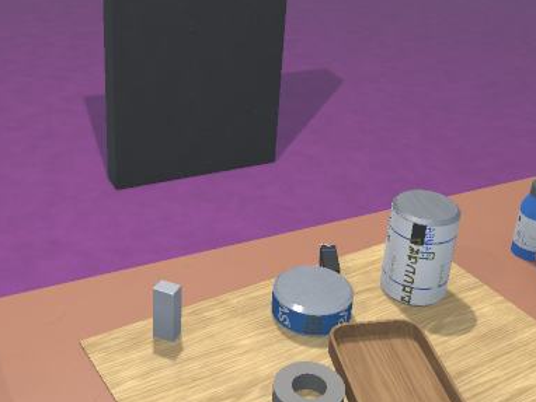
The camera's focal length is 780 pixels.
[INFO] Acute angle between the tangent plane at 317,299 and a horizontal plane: 0°
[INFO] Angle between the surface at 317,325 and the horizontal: 90°
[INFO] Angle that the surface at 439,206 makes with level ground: 0°
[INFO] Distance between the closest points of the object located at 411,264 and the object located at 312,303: 2 inches
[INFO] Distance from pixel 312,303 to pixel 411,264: 5 inches
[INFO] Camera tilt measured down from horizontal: 29°
